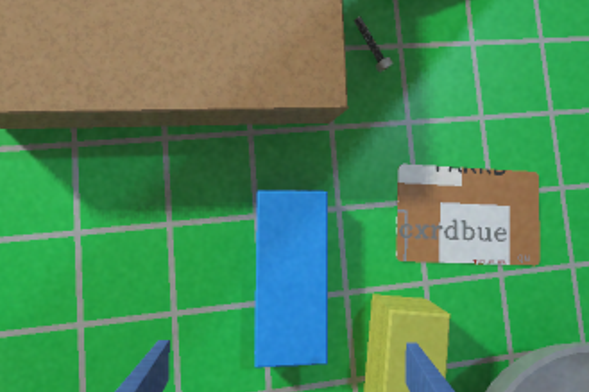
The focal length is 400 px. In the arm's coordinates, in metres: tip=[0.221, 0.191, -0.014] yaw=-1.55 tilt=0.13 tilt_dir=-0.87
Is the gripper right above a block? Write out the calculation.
Block: pixel (290, 280)
Where the gripper would land: (277, 311)
Gap right in the picture ~ 0.006 m
Gap up in the picture ~ 0.015 m
Picture right, in the arm's axes = (cos(yaw), sin(yaw)) = (cos(-1.55), sin(-1.55)) = (0.021, -1.000)
Picture up, in the arm's axes = (-sin(yaw), cos(yaw)) = (1.000, 0.021)
Move = gap right * picture right + gap up * picture up = 0.006 * (0.021, -1.000) + 0.015 * (1.000, 0.021) = (0.015, -0.006) m
Target = tip + move = (0.221, 0.191) + (0.015, -0.006) = (0.236, 0.185) m
Length of the move = sqrt(0.015**2 + (-0.006)**2) = 0.016 m
Lined up (within 0.02 m)? 0.016 < 0.02, so yes
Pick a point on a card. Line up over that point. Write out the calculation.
Card: pixel (468, 215)
Where the gripper would land: (277, 311)
Gap right in the picture ~ 0.110 m
Gap up in the picture ~ 0.045 m
Picture right, in the arm's axes = (cos(yaw), sin(yaw)) = (cos(-1.55), sin(-1.55)) = (0.021, -1.000)
Picture up, in the arm's axes = (-sin(yaw), cos(yaw)) = (1.000, 0.021)
Move = gap right * picture right + gap up * picture up = 0.110 * (0.021, -1.000) + 0.045 * (1.000, 0.021) = (0.047, -0.109) m
Target = tip + move = (0.221, 0.191) + (0.047, -0.109) = (0.268, 0.082) m
Length of the move = sqrt(0.047**2 + (-0.109)**2) = 0.119 m
Lined up before the move (within 0.02 m)? 0.119 >= 0.02, so no
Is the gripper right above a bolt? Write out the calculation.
Bolt: pixel (373, 45)
Where the gripper would land: (277, 311)
Gap right in the picture ~ 0.053 m
Gap up in the picture ~ 0.140 m
Picture right, in the arm's axes = (cos(yaw), sin(yaw)) = (cos(-1.55), sin(-1.55)) = (0.021, -1.000)
Picture up, in the arm's axes = (-sin(yaw), cos(yaw)) = (1.000, 0.021)
Move = gap right * picture right + gap up * picture up = 0.053 * (0.021, -1.000) + 0.140 * (1.000, 0.021) = (0.141, -0.050) m
Target = tip + move = (0.221, 0.191) + (0.141, -0.050) = (0.362, 0.141) m
Length of the move = sqrt(0.141**2 + (-0.050)**2) = 0.150 m
Lined up (within 0.02 m)? 0.150 >= 0.02, so no
